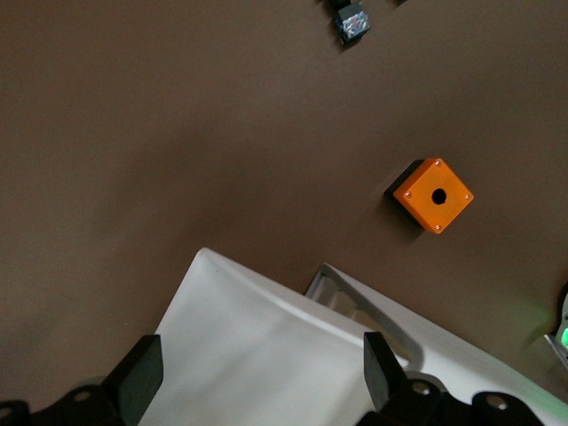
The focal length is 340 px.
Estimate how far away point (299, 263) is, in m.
0.51
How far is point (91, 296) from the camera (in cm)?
48.0
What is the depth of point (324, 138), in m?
0.49
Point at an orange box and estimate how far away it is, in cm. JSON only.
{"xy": [429, 190], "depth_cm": 45.8}
